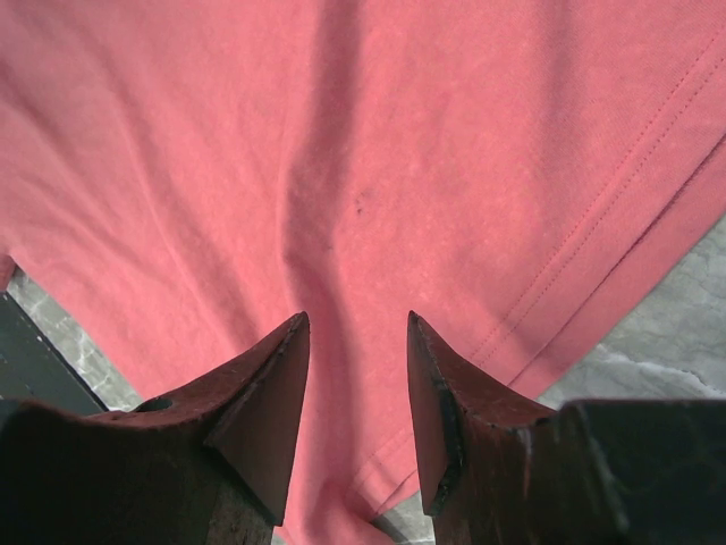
> How far does the arm still need to advance before the fingertips are even with the pink cloth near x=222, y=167? No need to be exact.
5 inches.
> Could you tell me how far to the left or right the pink cloth is from the fingers? No need to be exact.
Left: 3 inches.
